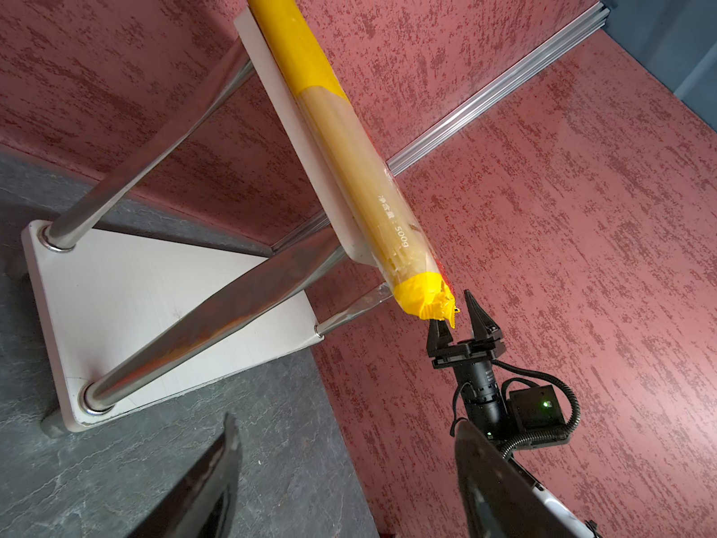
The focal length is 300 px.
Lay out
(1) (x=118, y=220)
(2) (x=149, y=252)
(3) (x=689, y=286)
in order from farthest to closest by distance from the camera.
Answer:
(3) (x=689, y=286), (1) (x=118, y=220), (2) (x=149, y=252)

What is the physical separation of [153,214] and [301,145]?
1.502 ft

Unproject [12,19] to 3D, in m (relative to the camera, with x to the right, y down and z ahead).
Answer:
(-0.348, -0.234, 0.290)

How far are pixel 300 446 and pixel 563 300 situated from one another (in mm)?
595

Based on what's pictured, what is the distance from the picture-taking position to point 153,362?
0.240m

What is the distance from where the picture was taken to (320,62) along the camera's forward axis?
0.708 feet

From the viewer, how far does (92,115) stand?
39.3cm

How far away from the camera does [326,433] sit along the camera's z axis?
0.651 metres

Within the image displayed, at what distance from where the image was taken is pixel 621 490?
0.572m

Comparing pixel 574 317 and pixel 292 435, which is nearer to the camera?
pixel 292 435

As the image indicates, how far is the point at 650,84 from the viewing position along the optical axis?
64.8 cm

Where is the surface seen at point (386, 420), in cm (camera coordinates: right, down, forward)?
(6.7, 34.2, 73.7)

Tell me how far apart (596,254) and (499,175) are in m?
0.254

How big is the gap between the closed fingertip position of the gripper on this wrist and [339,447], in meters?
0.660

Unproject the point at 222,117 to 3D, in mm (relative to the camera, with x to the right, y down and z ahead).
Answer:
(-220, -230, 481)

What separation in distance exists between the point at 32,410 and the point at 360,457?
643mm

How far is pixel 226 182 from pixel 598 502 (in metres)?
0.913

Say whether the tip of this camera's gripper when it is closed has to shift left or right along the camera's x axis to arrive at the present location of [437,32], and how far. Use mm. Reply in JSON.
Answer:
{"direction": "right", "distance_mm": 141}

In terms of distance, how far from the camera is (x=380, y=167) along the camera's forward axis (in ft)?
0.647

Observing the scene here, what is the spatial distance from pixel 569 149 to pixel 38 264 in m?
0.903

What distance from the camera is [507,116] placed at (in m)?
0.743

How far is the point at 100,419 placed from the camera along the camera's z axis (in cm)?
25.9

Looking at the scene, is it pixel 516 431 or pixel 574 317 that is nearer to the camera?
pixel 516 431

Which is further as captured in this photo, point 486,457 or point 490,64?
point 490,64

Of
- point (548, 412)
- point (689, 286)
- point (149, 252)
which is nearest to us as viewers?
point (149, 252)

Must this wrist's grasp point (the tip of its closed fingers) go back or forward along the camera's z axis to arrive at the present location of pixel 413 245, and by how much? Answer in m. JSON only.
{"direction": "forward", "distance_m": 0.078}

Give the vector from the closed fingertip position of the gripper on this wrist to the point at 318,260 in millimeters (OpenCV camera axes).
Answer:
(-23, -56, 107)
